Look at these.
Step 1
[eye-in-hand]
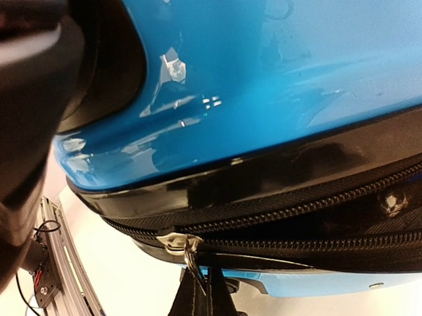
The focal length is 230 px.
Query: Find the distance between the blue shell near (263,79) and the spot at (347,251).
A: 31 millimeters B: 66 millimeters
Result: B
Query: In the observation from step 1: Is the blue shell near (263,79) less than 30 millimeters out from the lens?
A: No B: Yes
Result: A
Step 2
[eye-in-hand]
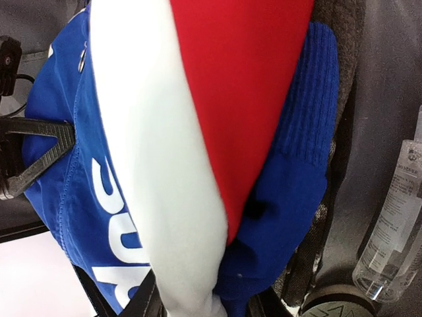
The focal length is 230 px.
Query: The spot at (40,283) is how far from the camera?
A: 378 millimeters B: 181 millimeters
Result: A
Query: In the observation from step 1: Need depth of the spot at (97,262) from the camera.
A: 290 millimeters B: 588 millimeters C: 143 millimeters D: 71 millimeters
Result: A
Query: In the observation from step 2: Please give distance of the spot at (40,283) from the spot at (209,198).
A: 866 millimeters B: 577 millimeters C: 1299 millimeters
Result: B
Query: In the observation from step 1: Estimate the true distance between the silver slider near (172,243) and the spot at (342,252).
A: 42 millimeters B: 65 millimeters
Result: B
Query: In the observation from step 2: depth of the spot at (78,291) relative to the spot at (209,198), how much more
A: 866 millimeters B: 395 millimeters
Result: B
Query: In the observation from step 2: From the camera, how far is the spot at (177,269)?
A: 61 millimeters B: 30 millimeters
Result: A
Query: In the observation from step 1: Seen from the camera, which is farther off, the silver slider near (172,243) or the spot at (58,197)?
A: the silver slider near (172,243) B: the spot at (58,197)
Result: B
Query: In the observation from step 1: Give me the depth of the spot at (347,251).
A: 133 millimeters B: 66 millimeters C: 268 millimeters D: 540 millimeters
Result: B
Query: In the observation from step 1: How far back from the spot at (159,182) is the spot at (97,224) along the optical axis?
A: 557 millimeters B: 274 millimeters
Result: B
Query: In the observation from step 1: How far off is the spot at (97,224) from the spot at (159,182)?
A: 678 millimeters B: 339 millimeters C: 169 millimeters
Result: B
